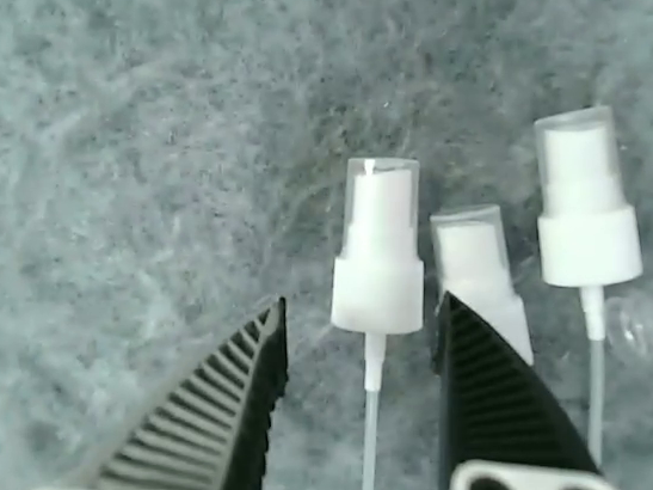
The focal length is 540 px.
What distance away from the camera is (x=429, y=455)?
144 mm

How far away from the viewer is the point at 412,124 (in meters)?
0.13

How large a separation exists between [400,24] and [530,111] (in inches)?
1.46

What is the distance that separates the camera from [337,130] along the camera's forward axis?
13.1 centimetres

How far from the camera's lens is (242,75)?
129mm

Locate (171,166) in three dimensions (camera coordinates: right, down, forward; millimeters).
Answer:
(-38, -19, 133)

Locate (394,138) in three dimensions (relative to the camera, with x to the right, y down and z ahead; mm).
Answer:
(16, -26, 130)

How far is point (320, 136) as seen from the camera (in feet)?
0.43

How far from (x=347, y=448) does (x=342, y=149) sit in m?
0.08

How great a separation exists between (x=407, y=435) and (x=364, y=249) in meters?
0.06

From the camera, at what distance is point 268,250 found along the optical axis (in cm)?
13.6

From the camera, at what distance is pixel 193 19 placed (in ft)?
0.42

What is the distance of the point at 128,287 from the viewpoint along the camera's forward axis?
139mm

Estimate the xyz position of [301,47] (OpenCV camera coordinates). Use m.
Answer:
(-0.006, -0.046, 0.128)

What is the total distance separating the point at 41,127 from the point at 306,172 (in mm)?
65

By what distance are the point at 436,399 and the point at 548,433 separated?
0.06 m

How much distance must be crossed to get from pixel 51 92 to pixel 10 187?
26 mm

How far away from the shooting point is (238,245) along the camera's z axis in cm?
13.6
